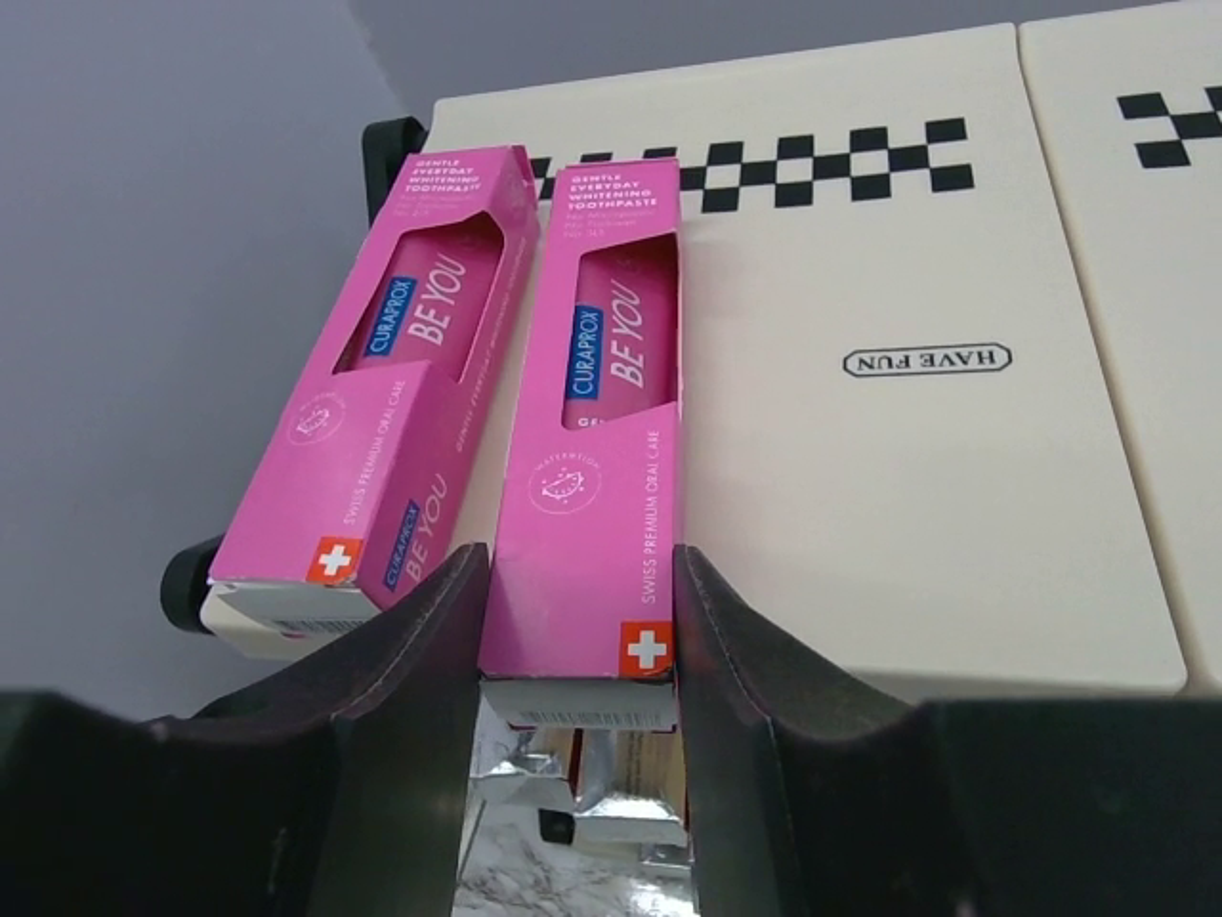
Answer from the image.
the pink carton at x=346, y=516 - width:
4.8 cm
